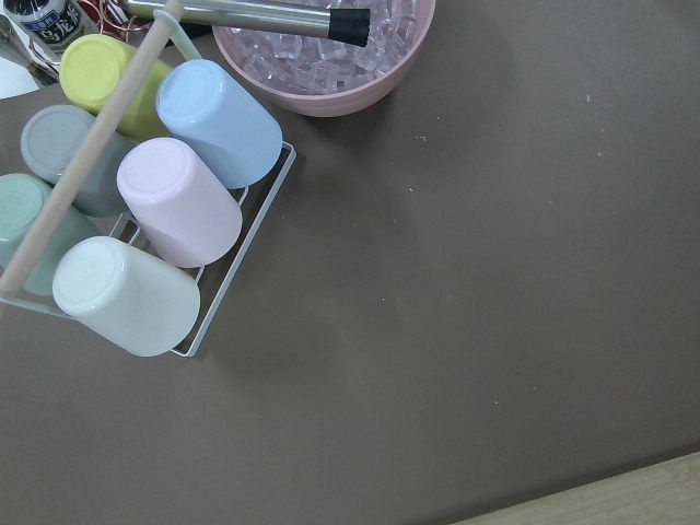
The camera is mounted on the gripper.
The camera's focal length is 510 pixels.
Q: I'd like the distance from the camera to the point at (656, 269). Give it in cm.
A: 45.1 cm
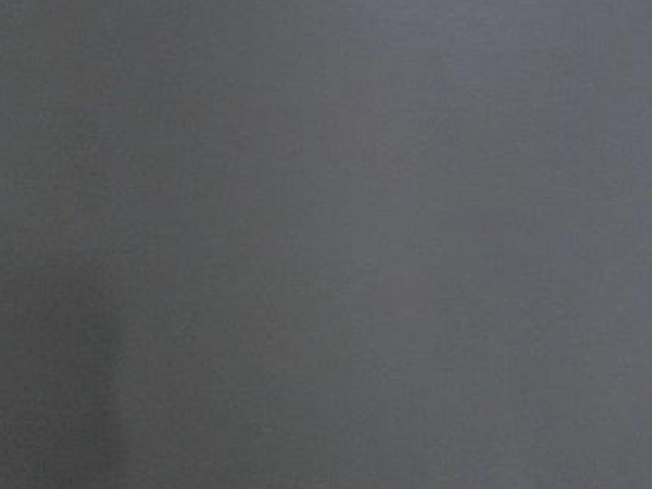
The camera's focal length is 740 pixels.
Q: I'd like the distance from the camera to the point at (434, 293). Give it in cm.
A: 28.1 cm
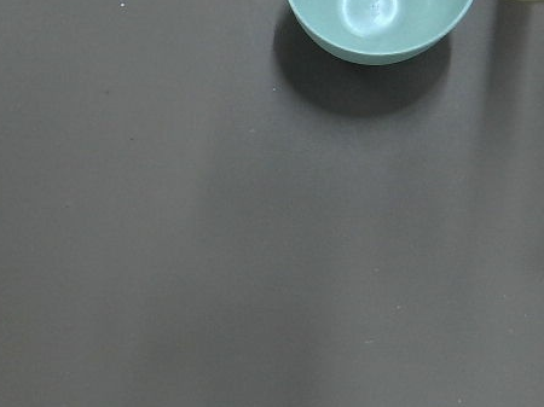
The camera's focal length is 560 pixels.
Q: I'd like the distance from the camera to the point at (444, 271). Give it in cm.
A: 39.6 cm
